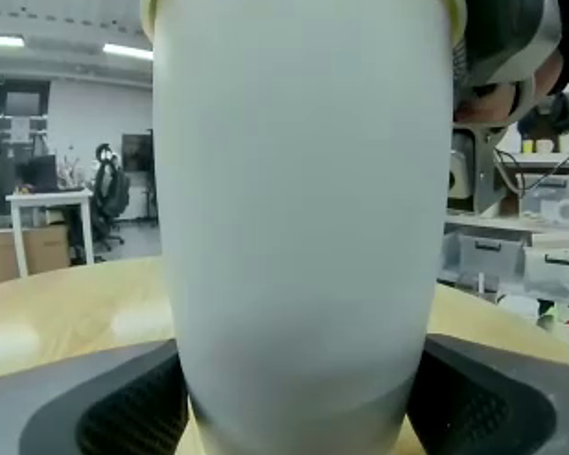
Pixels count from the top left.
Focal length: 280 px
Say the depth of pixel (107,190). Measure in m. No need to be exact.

~2.34 meters

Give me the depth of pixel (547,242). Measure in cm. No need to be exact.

~128 centimeters

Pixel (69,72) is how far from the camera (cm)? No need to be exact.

~345 centimeters

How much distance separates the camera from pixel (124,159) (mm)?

~4667 millimeters

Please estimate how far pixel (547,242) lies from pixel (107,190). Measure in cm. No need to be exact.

~340 centimeters

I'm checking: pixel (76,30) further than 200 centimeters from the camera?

Yes

